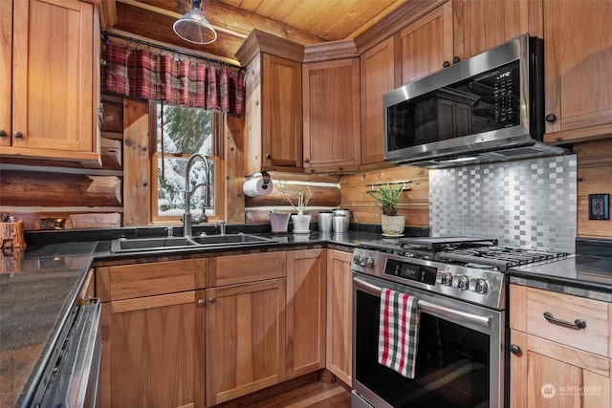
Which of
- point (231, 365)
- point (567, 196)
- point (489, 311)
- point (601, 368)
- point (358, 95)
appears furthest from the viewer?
point (358, 95)

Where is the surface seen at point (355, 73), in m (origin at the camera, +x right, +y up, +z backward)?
(0.37, 1.00, -2.45)

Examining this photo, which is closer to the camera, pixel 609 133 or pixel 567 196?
pixel 609 133

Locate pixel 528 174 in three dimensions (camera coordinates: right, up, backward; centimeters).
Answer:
(117, 16, -169)

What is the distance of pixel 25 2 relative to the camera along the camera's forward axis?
5.15 ft

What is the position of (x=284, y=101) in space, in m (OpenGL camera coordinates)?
(-0.16, 0.77, -2.44)

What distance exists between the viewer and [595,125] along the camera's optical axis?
4.15 feet

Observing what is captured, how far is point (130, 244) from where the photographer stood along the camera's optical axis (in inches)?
80.6

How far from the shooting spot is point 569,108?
4.35 ft

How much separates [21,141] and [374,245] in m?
1.84

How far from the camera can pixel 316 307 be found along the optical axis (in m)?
2.13

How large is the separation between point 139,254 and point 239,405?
3.55ft

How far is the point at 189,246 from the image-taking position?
1815mm

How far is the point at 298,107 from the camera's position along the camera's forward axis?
249 centimetres

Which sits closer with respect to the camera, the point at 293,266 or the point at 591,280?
the point at 591,280

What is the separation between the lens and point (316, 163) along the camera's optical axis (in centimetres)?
249

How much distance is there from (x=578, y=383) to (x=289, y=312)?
1.40m

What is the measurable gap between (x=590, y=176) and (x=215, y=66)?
246 centimetres

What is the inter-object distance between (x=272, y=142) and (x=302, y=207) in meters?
0.62

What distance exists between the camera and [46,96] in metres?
1.62

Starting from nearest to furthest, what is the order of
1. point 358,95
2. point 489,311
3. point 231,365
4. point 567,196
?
point 489,311 → point 567,196 → point 231,365 → point 358,95

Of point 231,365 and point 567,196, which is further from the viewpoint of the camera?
point 231,365

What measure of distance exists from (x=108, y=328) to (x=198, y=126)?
156 centimetres
